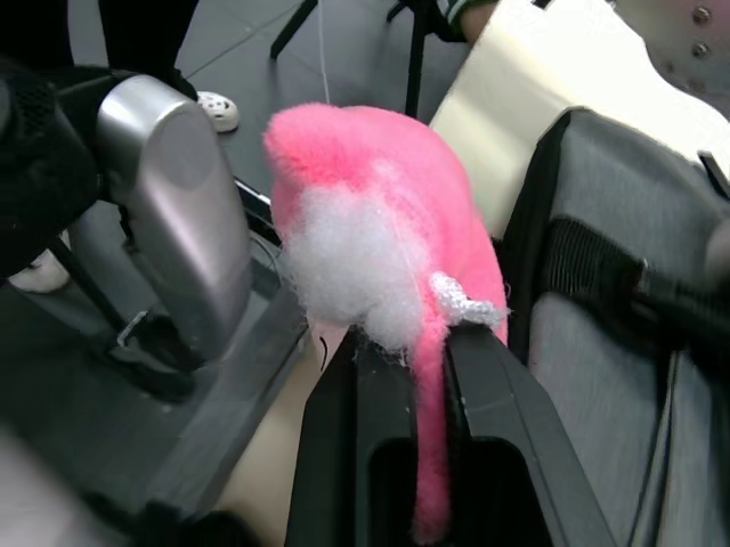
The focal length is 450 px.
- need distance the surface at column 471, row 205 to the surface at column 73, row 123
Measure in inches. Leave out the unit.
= 10.1
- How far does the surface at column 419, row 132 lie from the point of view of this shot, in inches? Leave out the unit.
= 3.9
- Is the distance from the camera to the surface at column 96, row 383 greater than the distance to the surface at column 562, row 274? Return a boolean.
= true
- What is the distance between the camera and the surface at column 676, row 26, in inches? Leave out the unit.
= 7.2
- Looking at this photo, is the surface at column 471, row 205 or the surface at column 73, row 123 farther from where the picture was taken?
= surface at column 73, row 123
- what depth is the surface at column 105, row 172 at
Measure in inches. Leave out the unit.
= 11.3
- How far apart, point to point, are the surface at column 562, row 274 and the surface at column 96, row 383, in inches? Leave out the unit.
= 35.0
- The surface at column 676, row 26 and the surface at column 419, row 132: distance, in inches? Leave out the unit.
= 6.3
